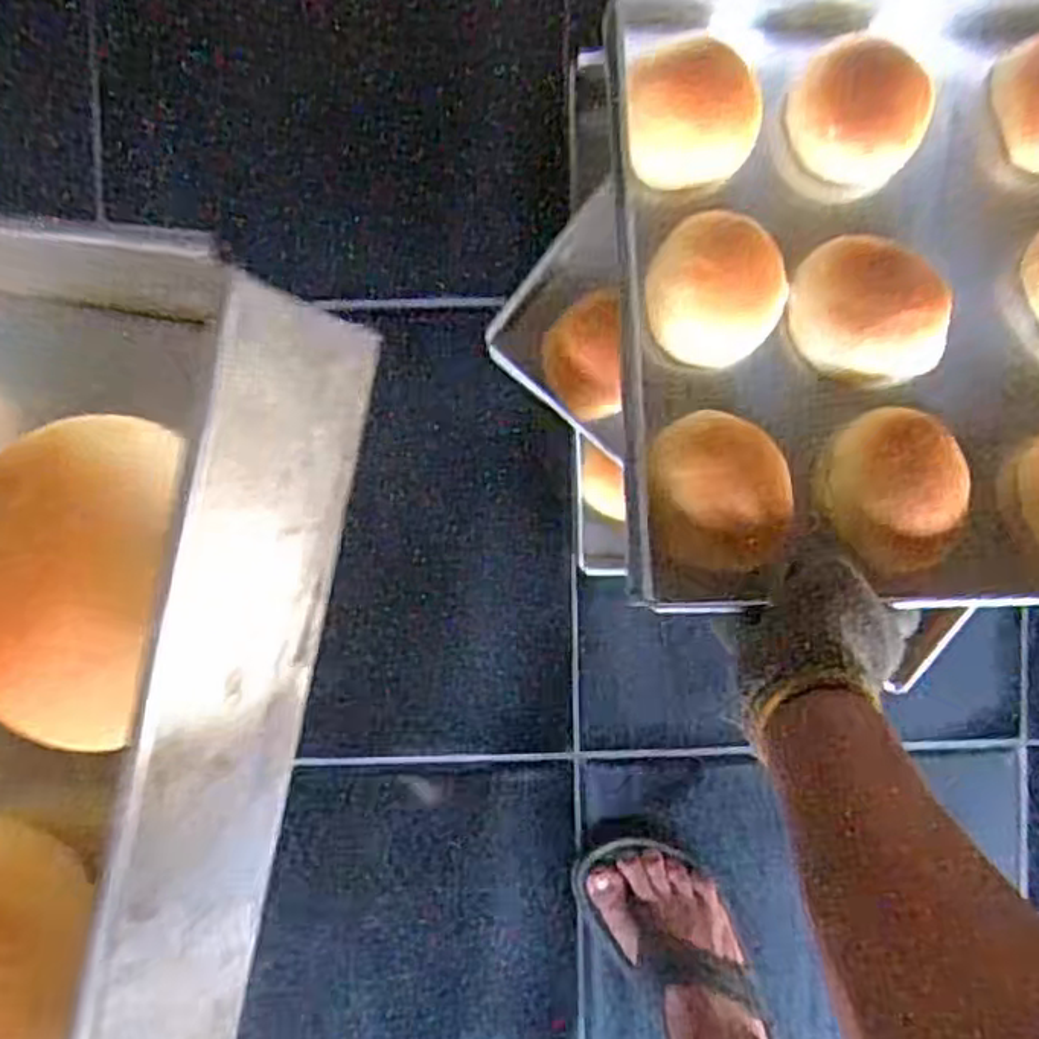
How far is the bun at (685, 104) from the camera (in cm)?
59.5
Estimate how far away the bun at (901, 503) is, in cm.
60.1
